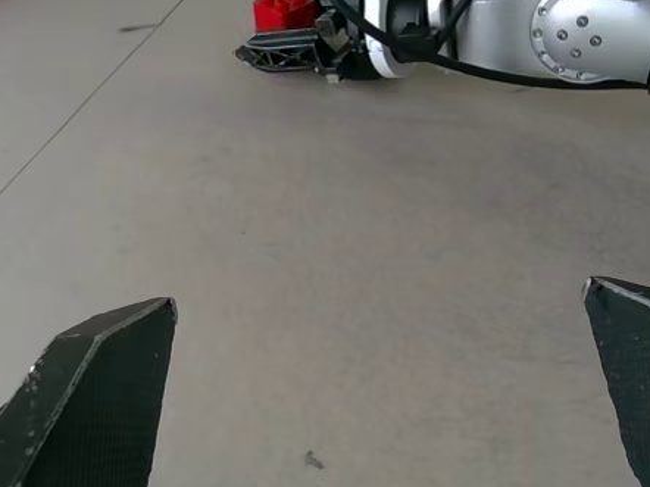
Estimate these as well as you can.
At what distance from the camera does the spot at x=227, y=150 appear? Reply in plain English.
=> The spot at x=227, y=150 appears at a camera distance of 362 mm.
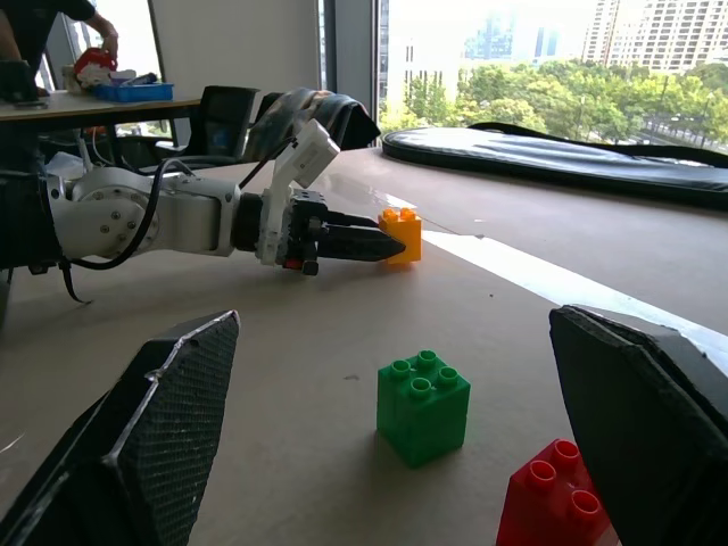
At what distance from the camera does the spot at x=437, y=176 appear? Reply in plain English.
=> The spot at x=437, y=176 appears at a camera distance of 681 mm.
